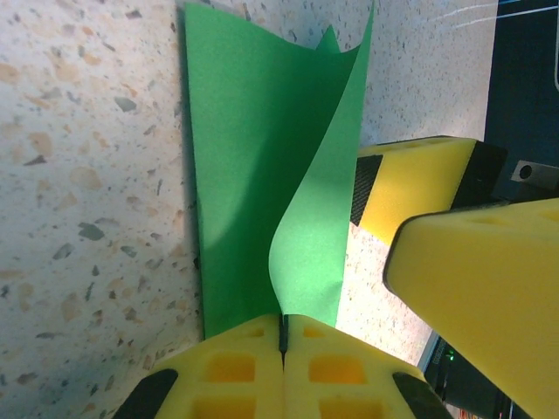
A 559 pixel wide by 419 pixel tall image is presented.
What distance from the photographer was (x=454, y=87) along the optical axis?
31.0 centimetres

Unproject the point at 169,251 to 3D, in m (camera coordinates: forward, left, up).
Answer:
(0.082, 0.027, -0.010)

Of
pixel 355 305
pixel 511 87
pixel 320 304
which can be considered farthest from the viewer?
pixel 511 87

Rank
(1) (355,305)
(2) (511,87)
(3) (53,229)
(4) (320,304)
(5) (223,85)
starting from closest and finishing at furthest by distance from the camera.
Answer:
(3) (53,229) < (5) (223,85) < (4) (320,304) < (1) (355,305) < (2) (511,87)

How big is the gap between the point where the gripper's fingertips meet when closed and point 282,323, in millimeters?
13

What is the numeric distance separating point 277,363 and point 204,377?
1.4 centimetres

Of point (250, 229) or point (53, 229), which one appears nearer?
point (53, 229)

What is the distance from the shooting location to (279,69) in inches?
3.89

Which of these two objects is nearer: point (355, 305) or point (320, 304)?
point (320, 304)

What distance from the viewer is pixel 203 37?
3.09 inches

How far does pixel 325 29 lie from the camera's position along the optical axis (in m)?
0.12

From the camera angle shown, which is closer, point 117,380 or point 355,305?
point 117,380

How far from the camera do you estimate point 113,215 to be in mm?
70

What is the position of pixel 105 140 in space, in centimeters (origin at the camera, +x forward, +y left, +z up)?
(6.6, 3.4, 1.3)

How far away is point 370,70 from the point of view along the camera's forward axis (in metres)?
0.16

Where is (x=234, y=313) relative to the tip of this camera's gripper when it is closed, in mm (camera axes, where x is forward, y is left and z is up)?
(4, 14, 4)

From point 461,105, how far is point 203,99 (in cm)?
34.6

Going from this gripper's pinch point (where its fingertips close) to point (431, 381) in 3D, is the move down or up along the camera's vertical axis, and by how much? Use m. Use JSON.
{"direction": "down", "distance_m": 0.165}

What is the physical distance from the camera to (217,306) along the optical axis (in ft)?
0.31

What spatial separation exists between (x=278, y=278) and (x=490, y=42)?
514 millimetres

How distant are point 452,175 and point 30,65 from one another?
13.7 cm

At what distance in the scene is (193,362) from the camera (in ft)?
0.21

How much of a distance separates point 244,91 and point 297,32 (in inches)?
1.47

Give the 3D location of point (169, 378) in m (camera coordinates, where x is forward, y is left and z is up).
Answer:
(0.060, 0.020, -0.030)

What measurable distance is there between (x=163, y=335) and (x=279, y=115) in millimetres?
68

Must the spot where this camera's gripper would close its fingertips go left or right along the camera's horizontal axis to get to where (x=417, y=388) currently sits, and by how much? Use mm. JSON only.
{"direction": "right", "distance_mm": 22}

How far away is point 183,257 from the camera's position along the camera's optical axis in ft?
0.28
